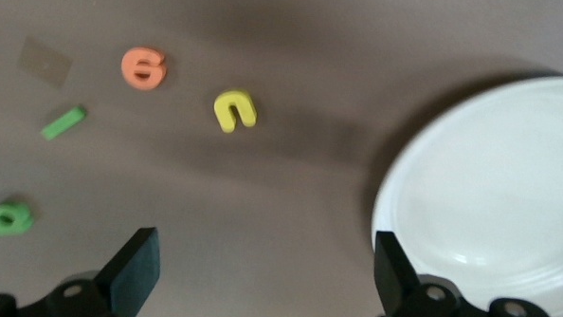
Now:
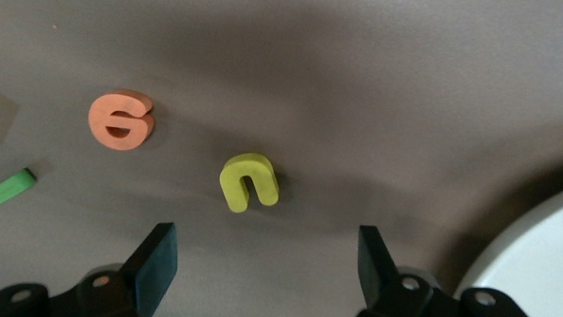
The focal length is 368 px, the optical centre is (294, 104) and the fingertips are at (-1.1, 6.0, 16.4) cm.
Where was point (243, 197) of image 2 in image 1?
[231, 120]
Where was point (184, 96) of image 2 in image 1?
[187, 49]
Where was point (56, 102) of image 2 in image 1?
[98, 56]
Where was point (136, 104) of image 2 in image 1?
[154, 57]
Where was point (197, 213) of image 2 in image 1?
[199, 134]
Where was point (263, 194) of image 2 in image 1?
[245, 118]
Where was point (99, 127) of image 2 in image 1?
[128, 73]
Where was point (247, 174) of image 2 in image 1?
[234, 104]
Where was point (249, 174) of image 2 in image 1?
[235, 104]
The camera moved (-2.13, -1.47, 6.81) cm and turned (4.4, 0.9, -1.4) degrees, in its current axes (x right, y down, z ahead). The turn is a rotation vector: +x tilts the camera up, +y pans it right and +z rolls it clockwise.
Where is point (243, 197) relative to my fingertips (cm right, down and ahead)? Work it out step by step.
Same point in image 1: (231, 120)
Lens distortion: small
Corrected for the turn = (231, 120) rotated by (-4.4, -0.9, 1.4) degrees = (224, 147)
Shift in y = 147 - 197 = -50 px
Pixels from centre = 147 - 104 = 43 px
Depth = (focal length * move down - pixels from centre * move ahead) / shift = (368 * (-1.47) - 43 * 6.81) / (-50) = (-540.96 - 292.83) / (-50) = -833.79 / (-50) = 16.7 cm
Right of the camera = (x - centre x) * depth / focal length = (243 - 294) * 16.7 / 368 = -2.3 cm
Down from the camera = (y - centre y) * depth / focal length = (197 - 104) * 16.7 / 368 = 4.2 cm
From the fingertips = (right, down, depth) - fingertips = (-2.3, 4.2, 16.7) - (-1.1, 6.0, 16.4) = (-1.2, -1.8, 0.3) cm
Would closing now pinch that exact spot? maybe
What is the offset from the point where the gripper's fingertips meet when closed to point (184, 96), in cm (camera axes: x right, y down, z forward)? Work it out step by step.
Same point in image 1: (187, 49)
Lens distortion: small
Corrected for the turn = (187, 49) rotated by (-4.4, -0.9, 1.4) degrees = (183, 75)
Shift in y = 75 - 96 = -21 px
Pixels from centre = 75 - 104 = -29 px
Depth = (focal length * move down - pixels from centre * move ahead) / shift = (368 * (-1.47) - (-29) * 6.81) / (-21) = (-540.96 - (-197.49)) / (-21) = -343.47 / (-21) = 16.4 cm
Right of the camera = (x - centre x) * depth / focal length = (184 - 294) * 16.4 / 368 = -4.9 cm
Down from the camera = (y - centre y) * depth / focal length = (96 - 104) * 16.4 / 368 = -0.4 cm
From the fingertips = (right, down, depth) - fingertips = (-4.9, -0.4, 16.4) - (-1.1, 6.0, 16.4) = (-3.8, -6.4, 0.0) cm
Would closing now pinch that exact spot? no
